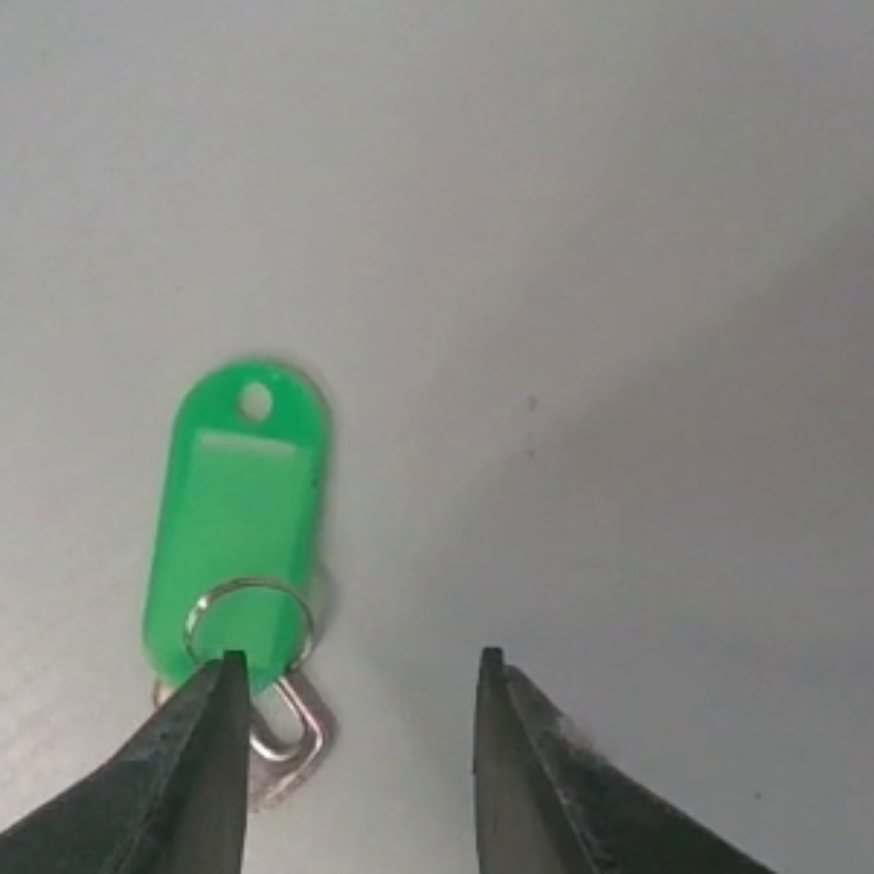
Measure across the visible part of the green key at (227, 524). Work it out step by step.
Physical span ≈ 2.3 cm
Edge pixels: (160, 519), (314, 532)
Apparent span = √((314 - 160)² + (532 - 519)²) = 155 px
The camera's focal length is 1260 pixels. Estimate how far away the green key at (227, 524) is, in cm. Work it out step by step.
Depth = focal length · physical span / apparent span = 1260 · 2.3 / 155 = 18.7 cm
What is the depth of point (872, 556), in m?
0.167
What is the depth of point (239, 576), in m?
0.179
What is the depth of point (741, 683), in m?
0.170
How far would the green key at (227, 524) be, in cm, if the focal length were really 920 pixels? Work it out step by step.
Depth = focal length · physical span / apparent span = 920 · 2.3 / 155 = 13.7 cm
